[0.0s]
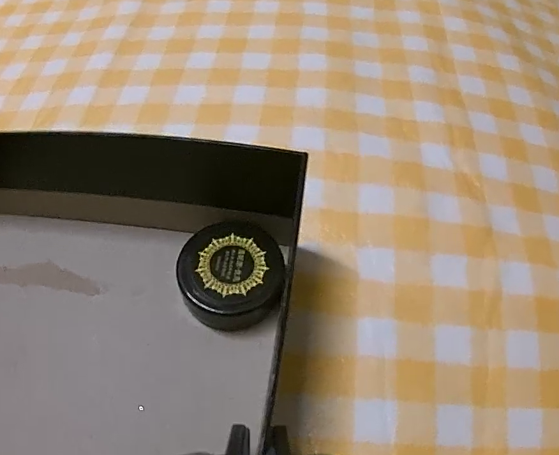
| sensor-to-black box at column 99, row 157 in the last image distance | 0.208 m. |
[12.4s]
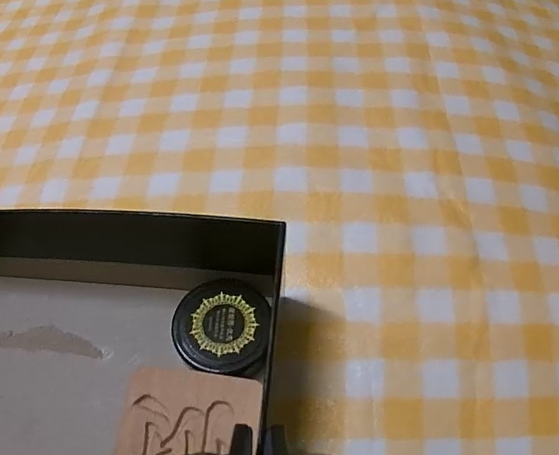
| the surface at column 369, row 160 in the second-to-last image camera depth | 0.277 m. |
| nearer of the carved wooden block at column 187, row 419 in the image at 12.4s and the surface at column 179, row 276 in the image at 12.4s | The carved wooden block at column 187, row 419 in the image at 12.4s. |
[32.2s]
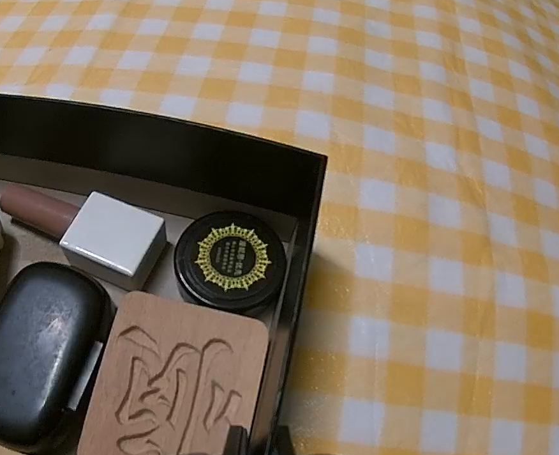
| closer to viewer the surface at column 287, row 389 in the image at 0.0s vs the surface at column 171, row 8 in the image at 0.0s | The surface at column 287, row 389 in the image at 0.0s. |
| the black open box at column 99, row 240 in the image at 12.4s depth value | 0.222 m. |
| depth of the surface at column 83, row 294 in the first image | 0.224 m. |
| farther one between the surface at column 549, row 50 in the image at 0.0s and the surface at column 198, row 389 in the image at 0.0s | The surface at column 549, row 50 in the image at 0.0s. |
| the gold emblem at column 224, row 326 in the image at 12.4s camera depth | 0.221 m. |
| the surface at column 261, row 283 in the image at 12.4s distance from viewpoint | 0.233 m. |
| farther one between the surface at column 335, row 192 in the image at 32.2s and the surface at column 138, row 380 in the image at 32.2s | The surface at column 335, row 192 in the image at 32.2s. |
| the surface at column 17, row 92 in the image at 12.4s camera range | 0.366 m. |
